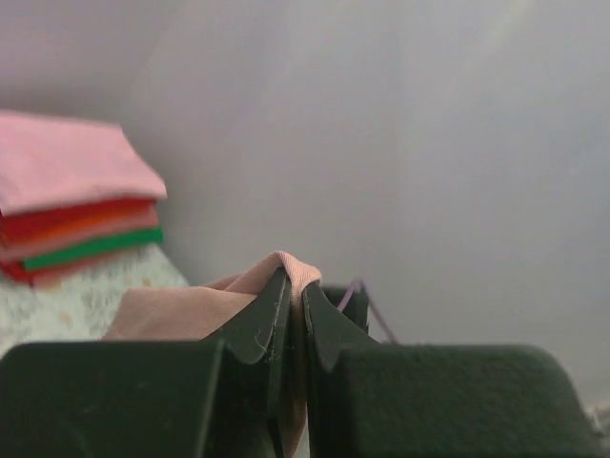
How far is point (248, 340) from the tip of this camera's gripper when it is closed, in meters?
0.071

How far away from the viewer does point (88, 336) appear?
0.607 m

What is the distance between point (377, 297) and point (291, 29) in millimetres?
512

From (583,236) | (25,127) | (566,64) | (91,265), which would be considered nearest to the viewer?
(566,64)

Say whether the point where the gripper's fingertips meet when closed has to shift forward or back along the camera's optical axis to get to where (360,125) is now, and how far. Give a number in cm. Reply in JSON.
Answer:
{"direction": "forward", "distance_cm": 50.0}

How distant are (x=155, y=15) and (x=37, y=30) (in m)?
0.206

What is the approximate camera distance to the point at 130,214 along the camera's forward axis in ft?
2.208

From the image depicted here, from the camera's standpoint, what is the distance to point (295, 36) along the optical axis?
0.655 metres

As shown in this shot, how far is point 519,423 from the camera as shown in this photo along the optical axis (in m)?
0.029

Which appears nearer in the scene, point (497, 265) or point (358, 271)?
point (497, 265)

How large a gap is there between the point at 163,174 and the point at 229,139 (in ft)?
0.608

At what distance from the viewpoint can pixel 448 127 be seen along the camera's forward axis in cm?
59.7

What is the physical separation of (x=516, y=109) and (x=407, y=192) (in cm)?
20.2

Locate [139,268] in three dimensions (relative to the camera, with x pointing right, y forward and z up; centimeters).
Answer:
(-32.9, 77.5, -7.5)

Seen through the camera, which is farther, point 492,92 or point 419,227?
point 419,227

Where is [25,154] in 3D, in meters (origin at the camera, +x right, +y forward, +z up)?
(-0.420, 0.569, 0.121)

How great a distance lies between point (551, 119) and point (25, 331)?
839 millimetres

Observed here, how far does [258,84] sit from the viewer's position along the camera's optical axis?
0.701 m

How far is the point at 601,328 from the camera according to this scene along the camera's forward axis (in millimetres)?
598

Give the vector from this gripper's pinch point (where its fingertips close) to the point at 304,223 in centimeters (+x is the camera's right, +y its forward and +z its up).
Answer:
(1.5, 58.3, 3.5)

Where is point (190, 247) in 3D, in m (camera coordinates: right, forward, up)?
(-0.242, 0.843, -0.034)

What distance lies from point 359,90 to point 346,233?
0.254m

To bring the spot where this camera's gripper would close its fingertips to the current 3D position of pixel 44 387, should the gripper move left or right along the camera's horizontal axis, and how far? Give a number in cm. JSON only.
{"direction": "left", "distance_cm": 2.0}

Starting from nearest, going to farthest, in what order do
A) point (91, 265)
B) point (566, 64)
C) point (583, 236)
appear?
point (566, 64) → point (583, 236) → point (91, 265)

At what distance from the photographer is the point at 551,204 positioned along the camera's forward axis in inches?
22.60

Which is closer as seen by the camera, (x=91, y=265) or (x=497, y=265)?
(x=497, y=265)

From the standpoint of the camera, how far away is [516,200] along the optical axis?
59.0 centimetres
